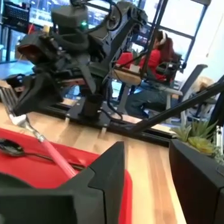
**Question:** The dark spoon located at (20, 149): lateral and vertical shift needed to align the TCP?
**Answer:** Shift 21.6 centimeters left and 13.9 centimeters down.

